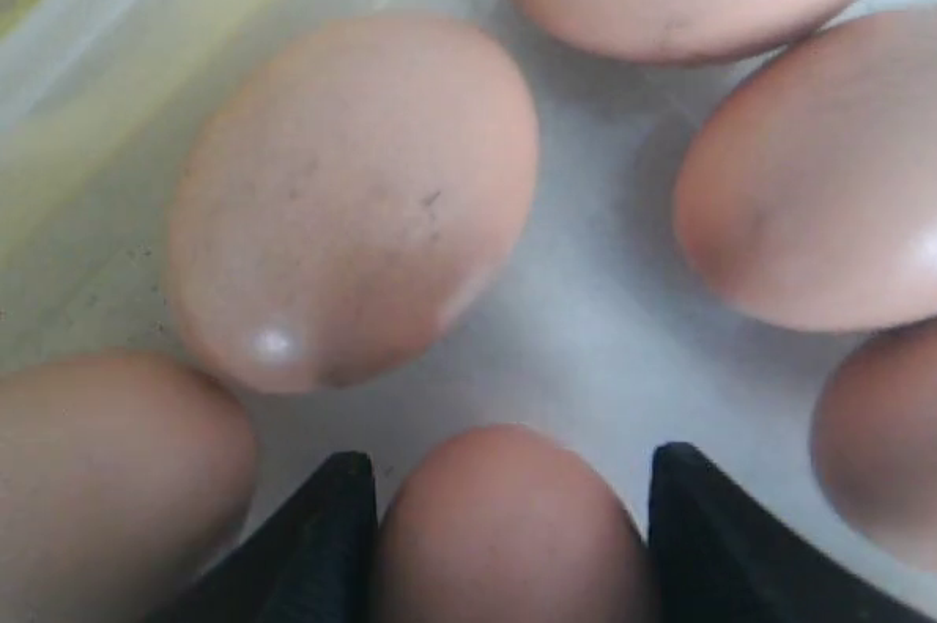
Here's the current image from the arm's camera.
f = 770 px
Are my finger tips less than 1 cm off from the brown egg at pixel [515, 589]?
No.

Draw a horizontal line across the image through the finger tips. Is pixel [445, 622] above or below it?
Below.

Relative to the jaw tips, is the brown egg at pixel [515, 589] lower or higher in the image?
Lower.

